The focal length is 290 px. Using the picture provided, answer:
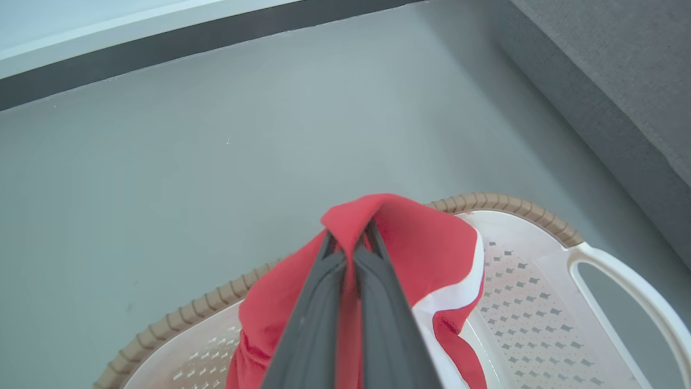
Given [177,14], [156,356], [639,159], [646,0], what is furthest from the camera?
[177,14]

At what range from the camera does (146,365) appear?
0.461 feet

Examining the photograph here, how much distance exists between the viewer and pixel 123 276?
0.909ft

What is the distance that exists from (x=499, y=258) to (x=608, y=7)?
0.27 metres

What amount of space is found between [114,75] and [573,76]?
57.9cm

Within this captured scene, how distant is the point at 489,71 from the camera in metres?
0.44

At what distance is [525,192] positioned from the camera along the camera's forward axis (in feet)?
1.16

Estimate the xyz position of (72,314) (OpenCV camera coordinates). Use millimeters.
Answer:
(-265, 116, 259)

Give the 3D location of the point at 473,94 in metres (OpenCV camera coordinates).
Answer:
(0.190, -0.149, 0.416)

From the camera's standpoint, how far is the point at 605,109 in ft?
0.96

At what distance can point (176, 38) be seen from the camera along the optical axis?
383 millimetres

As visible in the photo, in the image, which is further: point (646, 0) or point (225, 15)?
point (225, 15)

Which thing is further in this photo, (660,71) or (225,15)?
(225,15)

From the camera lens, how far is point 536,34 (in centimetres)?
33.0

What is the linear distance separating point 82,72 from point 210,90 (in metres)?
0.17

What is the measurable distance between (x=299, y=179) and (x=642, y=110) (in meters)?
0.36

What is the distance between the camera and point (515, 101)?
41.5 cm

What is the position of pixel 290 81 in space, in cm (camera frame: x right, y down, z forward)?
(-7.5, -15.7, 39.7)

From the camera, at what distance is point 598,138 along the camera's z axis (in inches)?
12.41

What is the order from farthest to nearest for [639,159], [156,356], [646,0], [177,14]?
[177,14] → [639,159] → [646,0] → [156,356]

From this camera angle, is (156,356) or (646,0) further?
(646,0)

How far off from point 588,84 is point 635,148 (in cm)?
8.3

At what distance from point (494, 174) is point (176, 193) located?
39.0 centimetres
